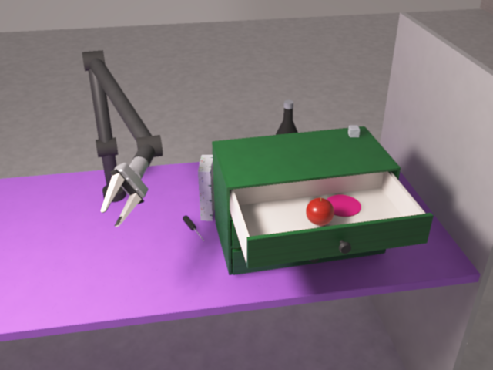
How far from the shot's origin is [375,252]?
151.1 centimetres

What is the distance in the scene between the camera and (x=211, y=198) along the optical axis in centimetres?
161.8

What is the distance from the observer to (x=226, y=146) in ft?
4.852

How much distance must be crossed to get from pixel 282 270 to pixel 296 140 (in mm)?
362

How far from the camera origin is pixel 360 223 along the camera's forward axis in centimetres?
119.9

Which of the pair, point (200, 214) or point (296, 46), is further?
point (296, 46)

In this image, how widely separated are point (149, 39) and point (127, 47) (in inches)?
11.45

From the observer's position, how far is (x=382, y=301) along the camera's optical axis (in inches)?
86.42

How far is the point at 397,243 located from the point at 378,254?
0.947 ft

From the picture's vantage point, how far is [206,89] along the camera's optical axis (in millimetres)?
4249

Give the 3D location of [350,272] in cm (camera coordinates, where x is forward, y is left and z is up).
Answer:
(146.8, -28.4, -23.9)

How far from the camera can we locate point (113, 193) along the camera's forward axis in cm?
120.4

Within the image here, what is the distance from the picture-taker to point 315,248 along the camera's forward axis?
1.203m

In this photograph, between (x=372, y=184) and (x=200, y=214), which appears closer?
(x=372, y=184)

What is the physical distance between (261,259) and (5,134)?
2.986 m

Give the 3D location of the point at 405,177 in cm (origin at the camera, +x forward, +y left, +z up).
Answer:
(187.3, -55.6, 2.6)
